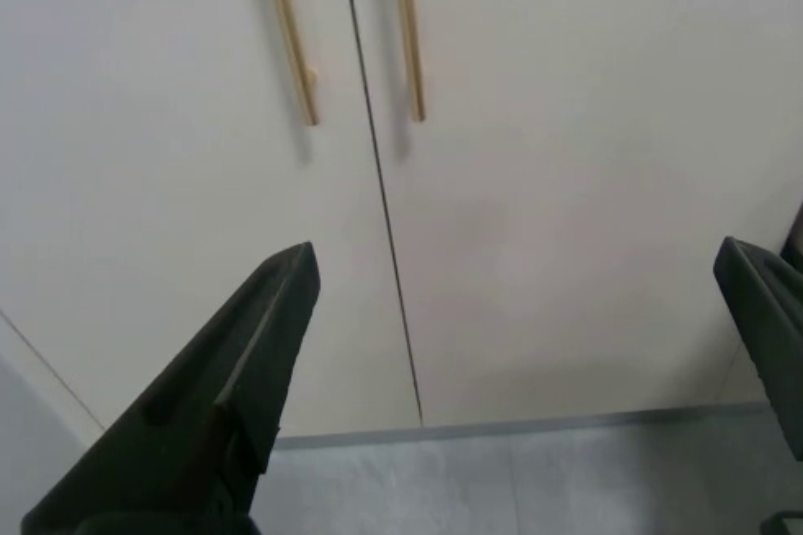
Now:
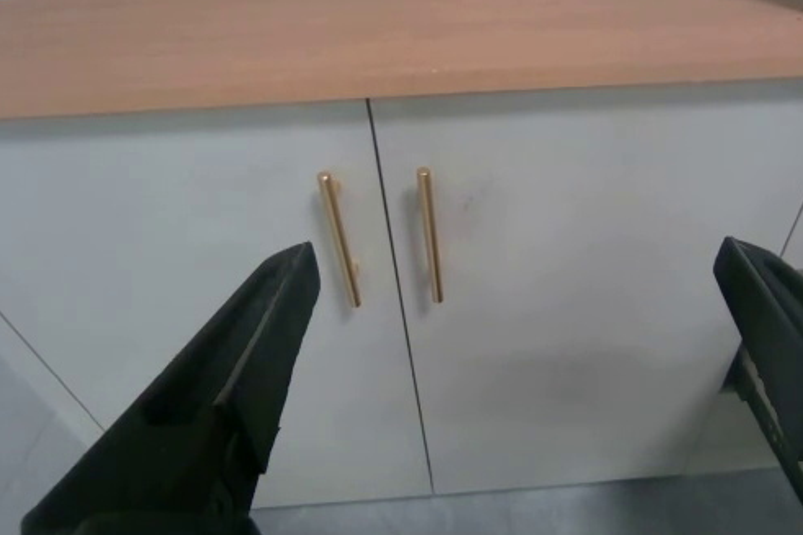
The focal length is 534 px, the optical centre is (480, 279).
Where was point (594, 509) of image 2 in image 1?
[609, 451]
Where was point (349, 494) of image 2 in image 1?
[318, 415]
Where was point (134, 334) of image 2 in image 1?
[19, 147]
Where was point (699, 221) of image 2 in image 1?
out of view
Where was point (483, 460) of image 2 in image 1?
[479, 369]
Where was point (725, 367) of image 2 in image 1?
[777, 240]
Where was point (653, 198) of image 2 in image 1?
out of view
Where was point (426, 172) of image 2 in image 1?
out of view
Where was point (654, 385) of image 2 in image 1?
[690, 263]
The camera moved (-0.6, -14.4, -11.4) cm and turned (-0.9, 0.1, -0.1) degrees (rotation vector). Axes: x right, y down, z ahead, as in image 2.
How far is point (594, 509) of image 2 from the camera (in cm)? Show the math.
Same point in image 1: (609, 451)
Lens distortion: small
Corrected for the turn = (609, 451) rotated by (0.9, -0.1, 0.1) degrees = (607, 442)
Shift in y = 442 − 509 = -67 px
Pixels from centre = 442 − 279 = 163 px
Depth = (focal length × move down − pixels from centre × move ahead) / shift = (534 × (-14.4) − 163 × (-11.4)) / (-67) = (-7689.6 − (-1858.2)) / (-67) = -5831.4 / (-67) = 87.0 cm
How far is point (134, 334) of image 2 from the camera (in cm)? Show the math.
Same point in image 1: (19, 147)
Lens distortion: small
Corrected for the turn = (19, 147) rotated by (0.9, -0.1, 0.1) degrees = (16, 137)
Shift in y = 137 − 334 = -197 px
Pixels from centre = 137 − 279 = -142 px
Depth = (focal length × move down − pixels from centre × move ahead) / shift = (534 × (-14.4) − (-142) × (-11.4)) / (-197) = (-7689.6 − 1618.8) / (-197) = -9308.4 / (-197) = 47.3 cm
